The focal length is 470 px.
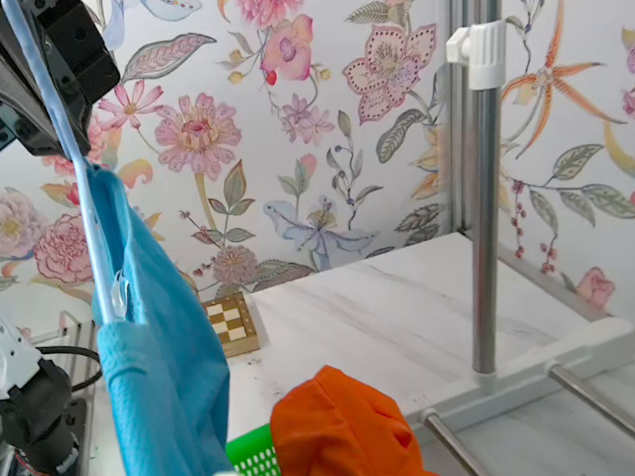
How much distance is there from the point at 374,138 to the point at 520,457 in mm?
541

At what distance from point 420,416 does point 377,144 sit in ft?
1.660

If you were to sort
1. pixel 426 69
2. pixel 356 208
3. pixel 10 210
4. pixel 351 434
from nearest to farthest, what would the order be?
pixel 351 434
pixel 10 210
pixel 426 69
pixel 356 208

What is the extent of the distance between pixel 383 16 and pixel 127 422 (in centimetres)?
85.1

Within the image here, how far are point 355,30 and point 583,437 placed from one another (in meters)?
0.619

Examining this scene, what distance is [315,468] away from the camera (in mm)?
448

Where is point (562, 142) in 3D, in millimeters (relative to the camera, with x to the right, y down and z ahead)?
(327, -124, 784)

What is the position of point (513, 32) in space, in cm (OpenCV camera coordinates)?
(27.5, -28.4, 81.1)

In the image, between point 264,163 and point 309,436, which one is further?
point 264,163

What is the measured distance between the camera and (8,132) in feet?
0.813

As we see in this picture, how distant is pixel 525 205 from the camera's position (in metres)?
0.884

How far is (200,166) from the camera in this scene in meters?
0.836

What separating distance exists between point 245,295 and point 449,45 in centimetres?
54.9

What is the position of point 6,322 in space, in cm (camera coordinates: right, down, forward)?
(-36.8, 9.5, 48.8)

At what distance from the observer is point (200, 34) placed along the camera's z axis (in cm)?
75.1

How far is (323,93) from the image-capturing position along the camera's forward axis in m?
0.864

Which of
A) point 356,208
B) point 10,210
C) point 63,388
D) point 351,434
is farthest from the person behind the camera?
point 356,208

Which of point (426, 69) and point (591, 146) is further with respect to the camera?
point (426, 69)

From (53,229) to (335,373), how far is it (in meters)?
0.575

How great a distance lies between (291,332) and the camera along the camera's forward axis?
78.5cm

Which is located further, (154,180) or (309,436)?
(154,180)

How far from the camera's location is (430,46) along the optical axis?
2.948 ft

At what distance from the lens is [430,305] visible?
81.0cm
